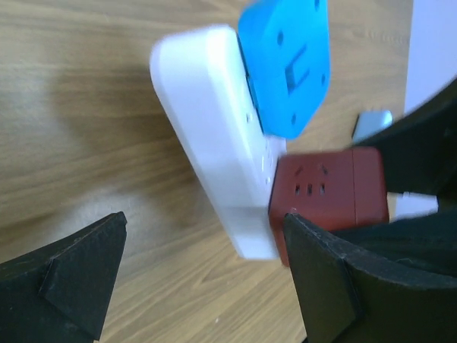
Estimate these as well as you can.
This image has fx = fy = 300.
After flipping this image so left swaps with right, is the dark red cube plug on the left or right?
Left.
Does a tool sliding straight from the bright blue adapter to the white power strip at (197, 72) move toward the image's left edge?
Yes.
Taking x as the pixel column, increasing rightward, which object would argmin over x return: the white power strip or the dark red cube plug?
The white power strip.
